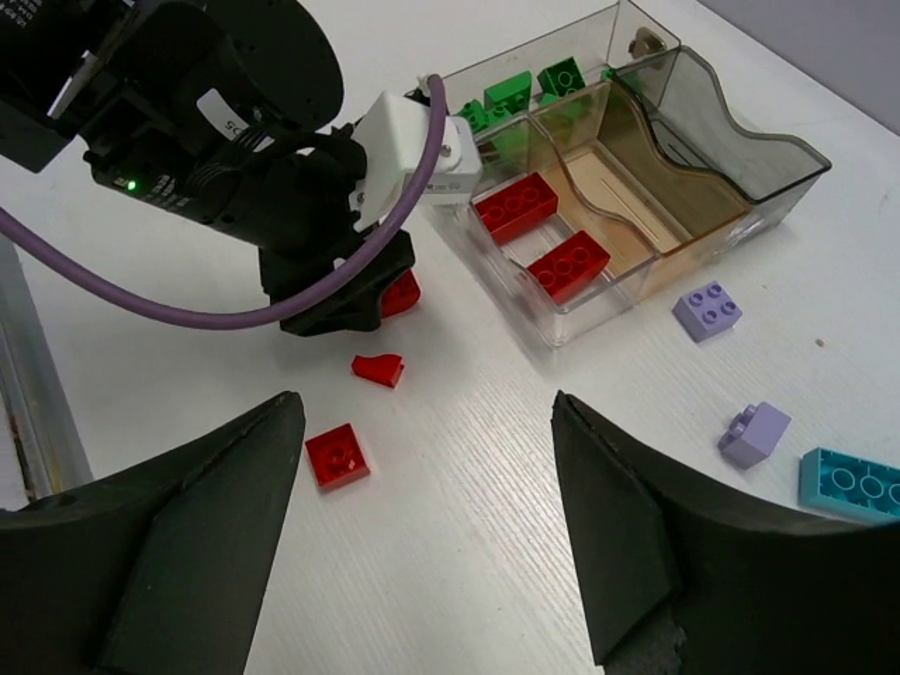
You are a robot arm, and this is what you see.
After applying np.flipud to the image, which would appear lower, the light blue lego at pixel (848, 485) or the green brick at pixel (511, 92)?
Answer:
The green brick.
Suppose the small red lego at pixel (335, 453) slid a tiny bit right within the picture. Would its on-screen distance from the lilac brick at pixel (754, 432) grow?
Answer:
No.
Should the operator aim the camera further left or right to frame the lilac brick at pixel (754, 432) in the middle?
Answer:
Right.
Dragging the mouse pointer from the green brick at pixel (511, 92) to the light blue lego at pixel (848, 485) in this image, which way would it move, left or right?
Answer:
Right.
If the camera pans right, does the light blue lego at pixel (848, 485) leave the frame later or earlier than whatever is at the centre right now?
Answer:
Later.
